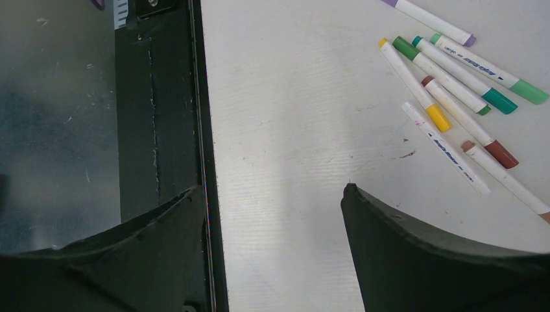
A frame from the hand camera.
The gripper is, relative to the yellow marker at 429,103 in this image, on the left.
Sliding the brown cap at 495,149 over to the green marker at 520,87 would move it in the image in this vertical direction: up.
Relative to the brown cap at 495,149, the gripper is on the left.
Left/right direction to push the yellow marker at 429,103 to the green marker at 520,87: right.
